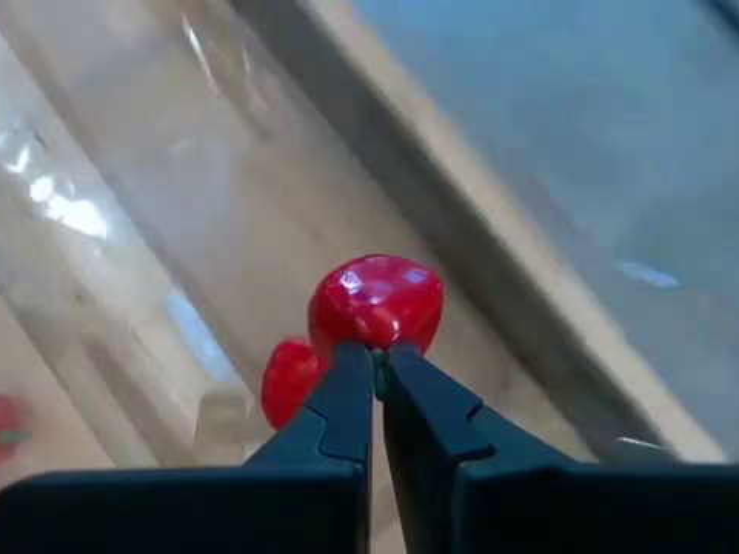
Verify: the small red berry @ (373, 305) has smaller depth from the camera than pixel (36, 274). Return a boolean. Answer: true
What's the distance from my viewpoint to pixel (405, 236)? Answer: 21.6 cm
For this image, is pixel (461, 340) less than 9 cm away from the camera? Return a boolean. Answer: false
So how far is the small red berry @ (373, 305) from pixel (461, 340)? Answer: 10.8 cm
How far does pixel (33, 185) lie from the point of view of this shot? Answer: 20.3 cm
